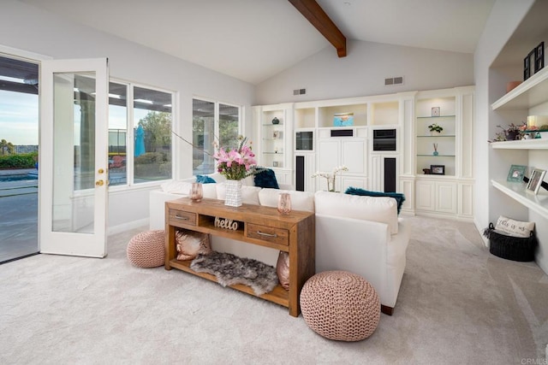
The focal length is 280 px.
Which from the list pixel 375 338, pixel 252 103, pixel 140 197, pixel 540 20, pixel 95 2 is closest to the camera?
pixel 375 338

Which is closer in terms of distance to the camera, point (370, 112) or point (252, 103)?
point (370, 112)

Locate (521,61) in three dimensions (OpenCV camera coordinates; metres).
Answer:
(2.85, -1.40, 3.26)

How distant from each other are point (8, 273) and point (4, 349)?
141cm

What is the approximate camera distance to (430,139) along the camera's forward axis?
5.43m

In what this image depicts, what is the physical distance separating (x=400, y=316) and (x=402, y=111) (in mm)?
4237

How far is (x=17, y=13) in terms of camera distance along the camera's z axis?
10.2 feet

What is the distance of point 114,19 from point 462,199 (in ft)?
19.9

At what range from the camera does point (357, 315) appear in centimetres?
173

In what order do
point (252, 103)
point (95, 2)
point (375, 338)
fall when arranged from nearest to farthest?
point (375, 338) → point (95, 2) → point (252, 103)

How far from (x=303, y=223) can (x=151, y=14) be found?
11.8 ft

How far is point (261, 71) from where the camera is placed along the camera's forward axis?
6.52 m

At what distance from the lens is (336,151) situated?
5992 millimetres

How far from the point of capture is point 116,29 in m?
3.94

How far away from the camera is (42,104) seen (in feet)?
10.5

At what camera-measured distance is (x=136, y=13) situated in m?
3.72

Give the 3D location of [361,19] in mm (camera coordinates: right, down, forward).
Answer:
(1458, -2716, 4711)

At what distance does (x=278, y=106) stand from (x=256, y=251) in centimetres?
468

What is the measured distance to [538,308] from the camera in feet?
7.14

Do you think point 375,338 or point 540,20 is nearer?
point 375,338

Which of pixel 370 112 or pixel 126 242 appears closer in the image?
pixel 126 242

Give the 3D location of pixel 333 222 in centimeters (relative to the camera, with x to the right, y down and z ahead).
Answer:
(48, 33, 230)

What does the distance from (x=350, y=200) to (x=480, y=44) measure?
3.80 metres
